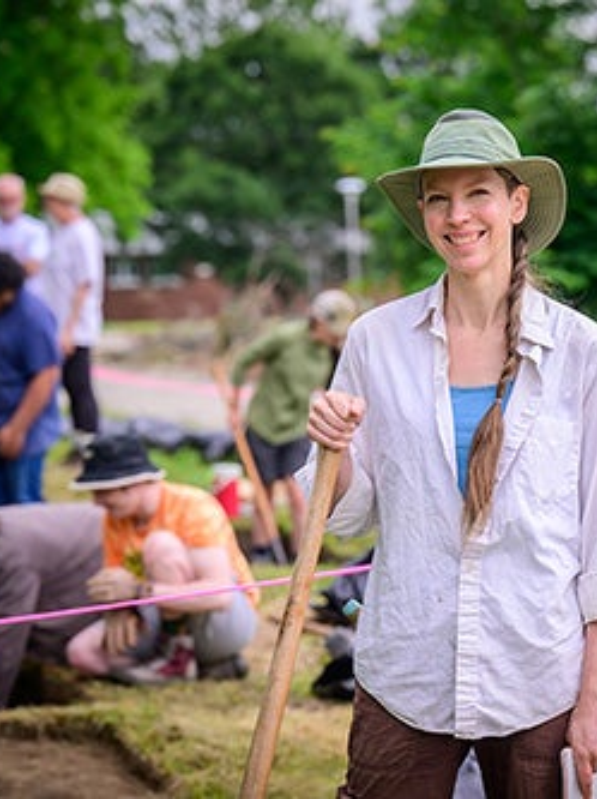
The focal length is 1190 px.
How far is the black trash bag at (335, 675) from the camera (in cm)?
455.5
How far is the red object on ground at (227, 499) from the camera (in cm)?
594.1
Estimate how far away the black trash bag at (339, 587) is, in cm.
531.6
